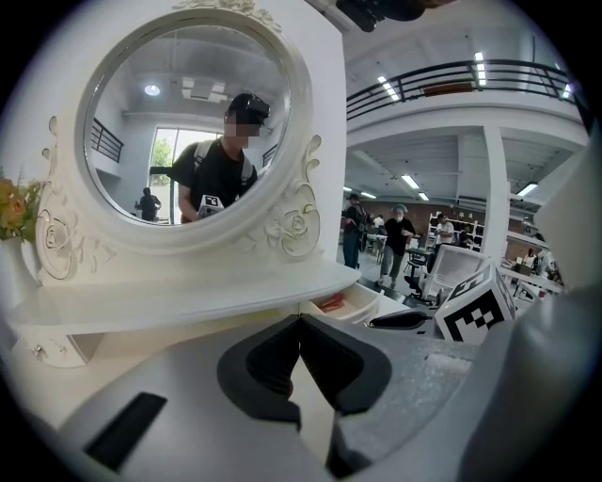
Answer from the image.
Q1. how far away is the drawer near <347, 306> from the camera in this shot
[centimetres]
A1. 31.4 centimetres

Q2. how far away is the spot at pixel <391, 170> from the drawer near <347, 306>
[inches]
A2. 165.8 inches

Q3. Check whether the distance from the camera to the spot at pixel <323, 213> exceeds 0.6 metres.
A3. No

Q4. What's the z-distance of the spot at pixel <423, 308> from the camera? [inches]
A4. 7.1 inches

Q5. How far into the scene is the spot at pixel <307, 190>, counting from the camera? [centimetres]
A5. 32.6 centimetres

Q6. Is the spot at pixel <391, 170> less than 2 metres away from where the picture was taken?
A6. No

